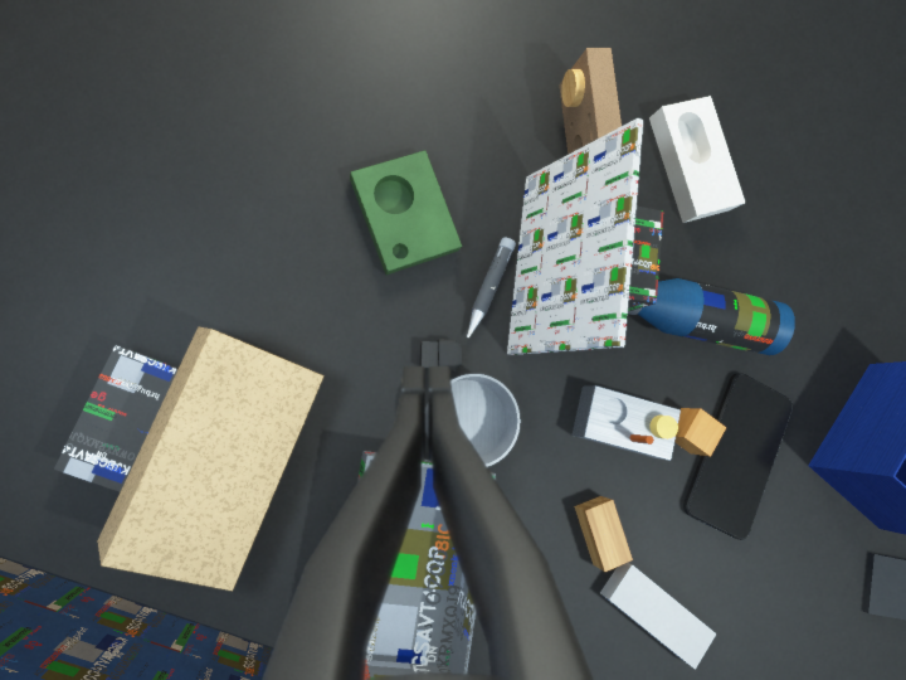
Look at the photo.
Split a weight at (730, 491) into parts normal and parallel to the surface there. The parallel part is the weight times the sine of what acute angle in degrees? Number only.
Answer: 0
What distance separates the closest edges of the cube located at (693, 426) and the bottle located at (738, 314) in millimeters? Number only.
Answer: 60
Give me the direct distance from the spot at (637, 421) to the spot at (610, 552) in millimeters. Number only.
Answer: 111
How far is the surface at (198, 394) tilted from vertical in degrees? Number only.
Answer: 68
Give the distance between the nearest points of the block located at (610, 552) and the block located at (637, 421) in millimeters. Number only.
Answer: 44
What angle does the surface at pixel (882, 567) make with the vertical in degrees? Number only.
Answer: 90
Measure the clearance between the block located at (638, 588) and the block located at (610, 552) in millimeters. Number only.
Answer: 5
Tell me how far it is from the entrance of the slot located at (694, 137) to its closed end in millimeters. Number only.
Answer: 17
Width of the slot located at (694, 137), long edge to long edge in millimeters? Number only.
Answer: 27
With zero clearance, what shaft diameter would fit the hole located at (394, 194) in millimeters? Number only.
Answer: 33
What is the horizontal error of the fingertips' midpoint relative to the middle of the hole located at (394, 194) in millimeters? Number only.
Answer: 174
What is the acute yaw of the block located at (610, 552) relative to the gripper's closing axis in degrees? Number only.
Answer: 72
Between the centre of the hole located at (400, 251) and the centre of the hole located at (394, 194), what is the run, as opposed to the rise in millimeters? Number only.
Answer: 48
